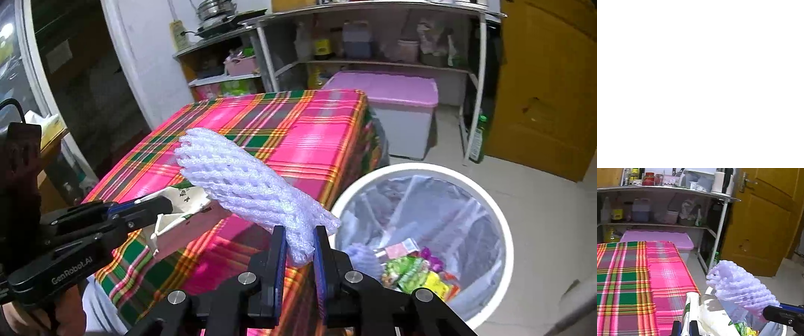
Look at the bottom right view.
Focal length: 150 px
Estimate depth: point (748, 266). Give it in meters. Number only.
Answer: 1.46
i need the depth for point (653, 220)
Give it in meters. Number only.
Answer: 1.23
What distance separates the crumpled carton at (711, 322) from the camera in meters? Number only.
Answer: 0.12
camera to point (604, 305) distance pls
Give it in meters. Number only.
Answer: 0.21
how far away is the crumpled carton at (711, 322) from point (687, 196)
Give it in meters. Number only.
Answer: 1.18
how far away is point (796, 275) from point (653, 220)
Give it in meters. Number only.
Answer: 2.14
